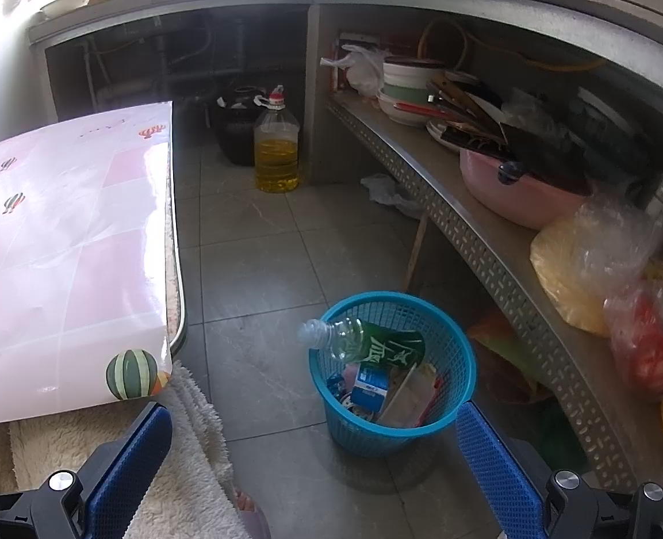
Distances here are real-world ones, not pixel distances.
Kindly provide the distance between pixel (389, 503) and pixel (560, 369).
Answer:
I get 373 millimeters.
Please report the distance between the lens and pixel (543, 362).
Answer:
Roughly 373 millimeters from the viewpoint.
Is the separation between pixel (389, 503) and the camera under 200 millimeters? Reply YES or NO.
Answer:
NO
